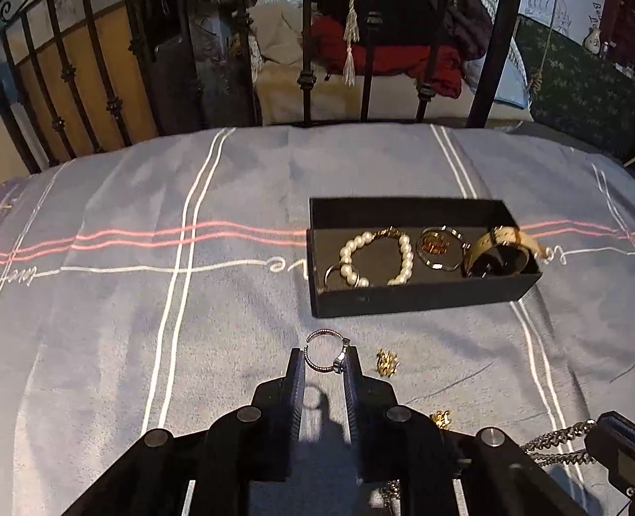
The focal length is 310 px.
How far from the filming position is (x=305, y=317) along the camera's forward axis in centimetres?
23.5

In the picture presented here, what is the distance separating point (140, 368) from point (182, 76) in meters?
1.157

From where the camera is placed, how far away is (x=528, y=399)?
0.597 feet

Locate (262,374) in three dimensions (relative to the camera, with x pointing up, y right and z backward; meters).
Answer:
(-0.082, -0.040, -0.206)

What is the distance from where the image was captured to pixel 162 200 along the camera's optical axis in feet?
1.013

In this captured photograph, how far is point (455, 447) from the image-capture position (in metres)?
0.065

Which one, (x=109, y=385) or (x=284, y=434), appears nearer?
(x=284, y=434)

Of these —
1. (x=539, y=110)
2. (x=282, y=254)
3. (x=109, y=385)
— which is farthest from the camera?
(x=539, y=110)

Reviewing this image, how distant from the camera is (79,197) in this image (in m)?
0.323

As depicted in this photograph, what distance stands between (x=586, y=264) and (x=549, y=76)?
6.608ft

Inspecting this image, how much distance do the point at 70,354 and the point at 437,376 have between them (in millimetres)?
309

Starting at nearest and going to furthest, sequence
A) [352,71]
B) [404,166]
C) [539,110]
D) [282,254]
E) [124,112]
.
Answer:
[282,254] < [404,166] < [352,71] < [124,112] < [539,110]

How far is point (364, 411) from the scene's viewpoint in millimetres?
79

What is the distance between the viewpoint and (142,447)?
2.36 inches

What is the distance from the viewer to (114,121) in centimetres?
56.9

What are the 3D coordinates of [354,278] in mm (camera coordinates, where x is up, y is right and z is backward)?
(-16, 30, -252)

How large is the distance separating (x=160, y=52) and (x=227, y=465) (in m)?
1.129

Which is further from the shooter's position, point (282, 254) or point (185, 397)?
point (282, 254)

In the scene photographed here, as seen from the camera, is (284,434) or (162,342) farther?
(162,342)

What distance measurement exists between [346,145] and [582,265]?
322 millimetres

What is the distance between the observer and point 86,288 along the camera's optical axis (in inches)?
9.40

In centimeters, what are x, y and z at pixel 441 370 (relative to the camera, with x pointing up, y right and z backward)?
(-8.3, 9.3, -20.5)

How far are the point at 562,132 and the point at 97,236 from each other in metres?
2.558
